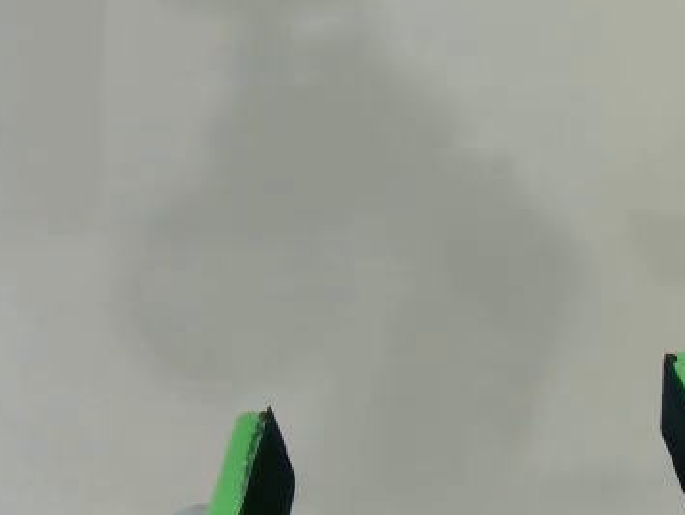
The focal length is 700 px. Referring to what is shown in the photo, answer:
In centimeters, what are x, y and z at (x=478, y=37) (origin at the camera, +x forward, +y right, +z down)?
(29.3, 6.0, -9.7)

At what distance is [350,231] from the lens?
32.2 cm

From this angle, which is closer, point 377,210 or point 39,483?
point 377,210

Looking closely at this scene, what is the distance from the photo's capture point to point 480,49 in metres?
0.295

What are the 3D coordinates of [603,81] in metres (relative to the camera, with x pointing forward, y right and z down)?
(0.303, 0.122, -0.081)

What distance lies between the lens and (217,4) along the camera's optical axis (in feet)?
0.924

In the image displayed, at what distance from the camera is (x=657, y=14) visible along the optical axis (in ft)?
0.959

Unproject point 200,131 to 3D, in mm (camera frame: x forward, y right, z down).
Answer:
(301, -63, -55)

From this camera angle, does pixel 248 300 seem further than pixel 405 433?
No

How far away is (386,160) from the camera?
1.020 feet

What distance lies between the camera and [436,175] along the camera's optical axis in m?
0.315

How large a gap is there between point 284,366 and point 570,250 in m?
0.153

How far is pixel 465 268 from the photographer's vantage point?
332mm

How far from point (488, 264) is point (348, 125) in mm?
96

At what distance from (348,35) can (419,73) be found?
0.117 feet

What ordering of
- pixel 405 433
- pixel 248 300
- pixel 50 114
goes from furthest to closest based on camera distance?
1. pixel 405 433
2. pixel 248 300
3. pixel 50 114

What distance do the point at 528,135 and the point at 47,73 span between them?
0.222 metres

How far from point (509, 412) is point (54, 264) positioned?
24.7 centimetres

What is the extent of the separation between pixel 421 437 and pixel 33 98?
0.259 m

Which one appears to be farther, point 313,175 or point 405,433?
point 405,433

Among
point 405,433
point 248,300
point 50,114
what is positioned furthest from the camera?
point 405,433

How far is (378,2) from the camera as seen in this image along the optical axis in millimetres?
286

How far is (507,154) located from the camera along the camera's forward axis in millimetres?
313
